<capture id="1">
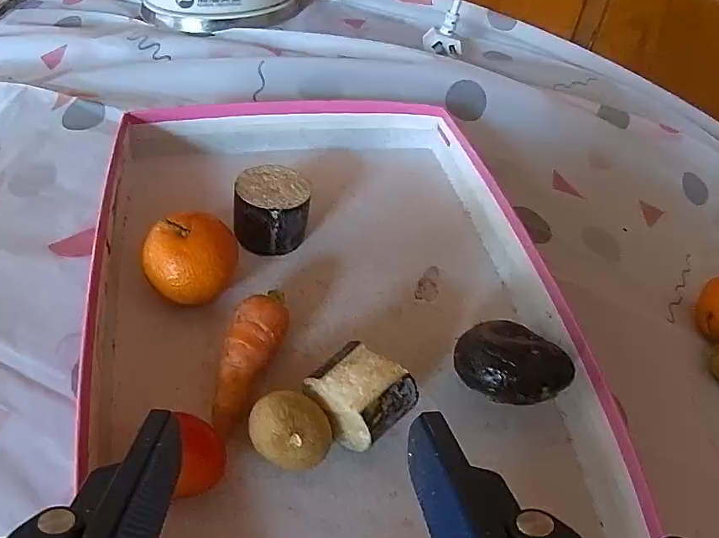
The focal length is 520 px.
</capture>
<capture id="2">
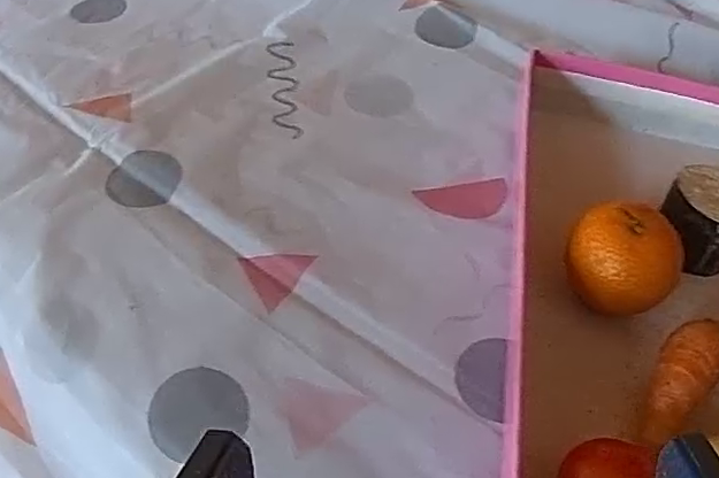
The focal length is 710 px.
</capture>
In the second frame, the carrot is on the right.
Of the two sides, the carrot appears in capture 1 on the left.
